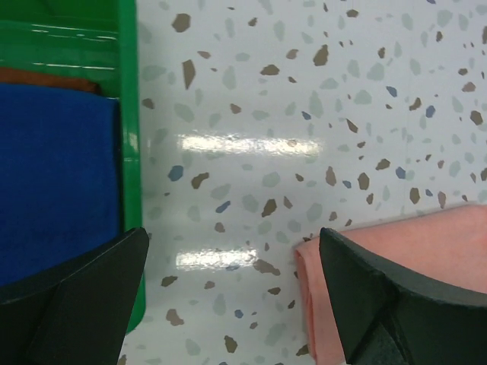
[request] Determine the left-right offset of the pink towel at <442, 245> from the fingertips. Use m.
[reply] 0.222 m to the right
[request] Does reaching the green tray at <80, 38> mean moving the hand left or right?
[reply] Left
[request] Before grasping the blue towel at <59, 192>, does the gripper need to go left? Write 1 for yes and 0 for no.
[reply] 1
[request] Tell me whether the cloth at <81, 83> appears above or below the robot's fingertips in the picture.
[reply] Above
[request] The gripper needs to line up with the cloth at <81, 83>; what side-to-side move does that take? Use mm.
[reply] 120 mm to the left
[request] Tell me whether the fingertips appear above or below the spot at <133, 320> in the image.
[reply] Above
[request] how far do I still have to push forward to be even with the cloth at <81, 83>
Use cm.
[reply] 13.0 cm
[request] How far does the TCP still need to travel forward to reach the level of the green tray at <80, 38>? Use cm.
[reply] 17.2 cm
